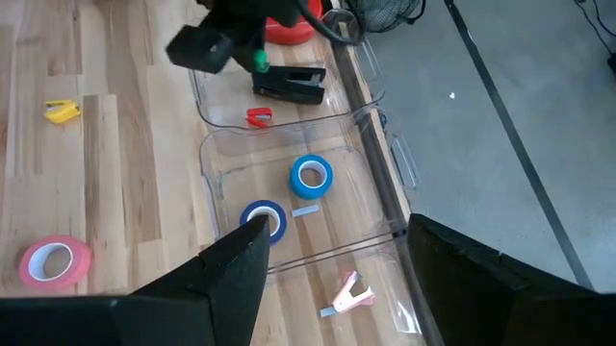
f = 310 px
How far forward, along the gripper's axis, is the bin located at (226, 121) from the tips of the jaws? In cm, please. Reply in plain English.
The forward offset of the bin located at (226, 121) from the gripper's fingertips along the tool axis is 38.8 cm.
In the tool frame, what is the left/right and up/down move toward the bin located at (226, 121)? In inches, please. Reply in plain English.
To center the bin located at (226, 121) on the tool axis, the gripper moves 5.8 in left and 1.6 in down.
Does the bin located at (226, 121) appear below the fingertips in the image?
No.
